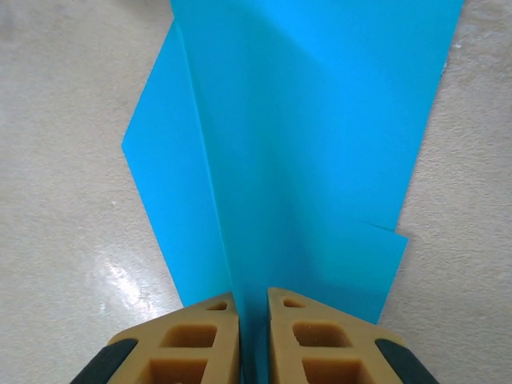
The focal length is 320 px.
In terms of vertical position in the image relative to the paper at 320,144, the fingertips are further down.
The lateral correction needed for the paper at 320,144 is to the right.
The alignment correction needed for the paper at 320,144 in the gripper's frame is 0.020 meters right and 0.041 meters up.
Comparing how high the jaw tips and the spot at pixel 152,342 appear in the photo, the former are higher.
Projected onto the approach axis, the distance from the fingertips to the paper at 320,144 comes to 0.027 meters.
